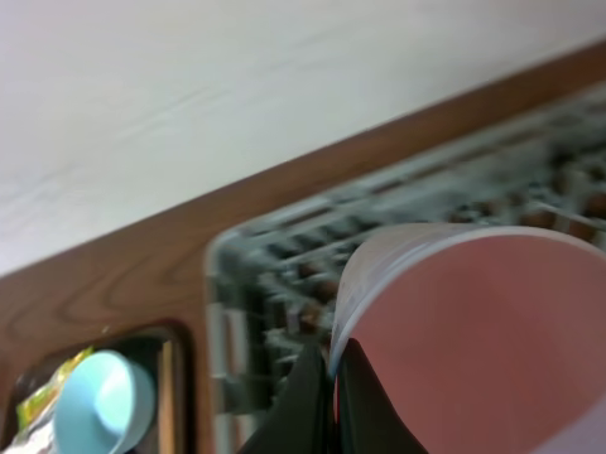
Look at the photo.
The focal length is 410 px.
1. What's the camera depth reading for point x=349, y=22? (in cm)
36.5
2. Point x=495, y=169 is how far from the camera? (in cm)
36.0
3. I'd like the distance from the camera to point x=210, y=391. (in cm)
46.5
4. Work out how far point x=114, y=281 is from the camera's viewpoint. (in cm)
60.0
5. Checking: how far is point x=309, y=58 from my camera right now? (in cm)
39.6
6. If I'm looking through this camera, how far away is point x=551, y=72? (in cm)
42.3
